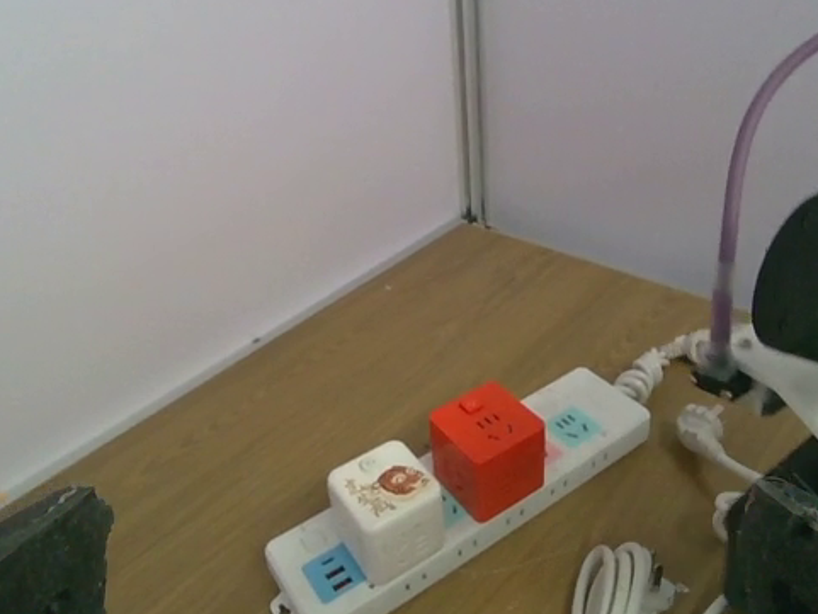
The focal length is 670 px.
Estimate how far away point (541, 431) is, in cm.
44.1
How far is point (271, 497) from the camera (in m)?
0.521
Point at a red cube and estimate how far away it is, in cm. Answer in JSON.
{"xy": [488, 441], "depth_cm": 43.6}
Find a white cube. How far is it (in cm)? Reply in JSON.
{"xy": [386, 499], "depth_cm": 40.0}
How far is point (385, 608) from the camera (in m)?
0.423
